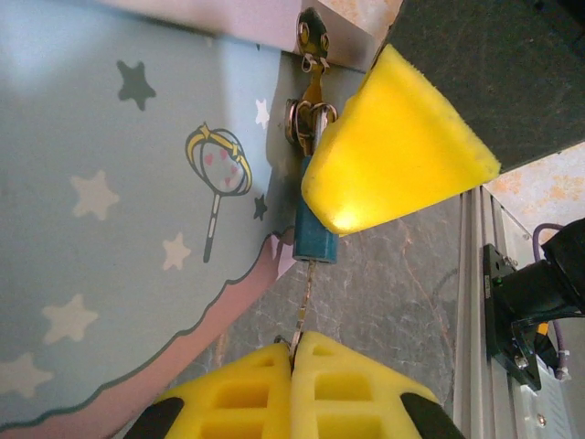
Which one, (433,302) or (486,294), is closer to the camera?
(433,302)

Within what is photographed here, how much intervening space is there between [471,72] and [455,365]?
0.303m

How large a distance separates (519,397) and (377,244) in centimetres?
20.1

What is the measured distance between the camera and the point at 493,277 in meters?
0.442

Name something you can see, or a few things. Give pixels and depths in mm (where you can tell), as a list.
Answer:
- pale blue tin (110, 229)
- hasp (311, 37)
- padlock (315, 239): 96 mm
- key (302, 306)

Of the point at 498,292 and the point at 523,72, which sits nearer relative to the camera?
the point at 523,72

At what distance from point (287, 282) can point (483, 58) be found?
0.192 metres

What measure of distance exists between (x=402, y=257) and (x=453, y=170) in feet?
0.973

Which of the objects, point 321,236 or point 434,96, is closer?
point 434,96

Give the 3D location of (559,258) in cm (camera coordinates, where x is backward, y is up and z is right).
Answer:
(-36.4, -3.9, 27.8)

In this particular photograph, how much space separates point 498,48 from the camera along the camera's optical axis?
0.071 m

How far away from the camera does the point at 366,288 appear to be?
0.292 meters

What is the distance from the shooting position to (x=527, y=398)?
349 mm

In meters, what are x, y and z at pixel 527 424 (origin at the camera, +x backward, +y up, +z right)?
(-0.324, -0.186, 0.218)

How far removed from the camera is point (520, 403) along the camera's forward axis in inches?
13.24

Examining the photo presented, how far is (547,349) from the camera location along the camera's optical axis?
43.6cm

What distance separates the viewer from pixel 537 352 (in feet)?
1.384

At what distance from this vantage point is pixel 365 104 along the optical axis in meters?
0.076
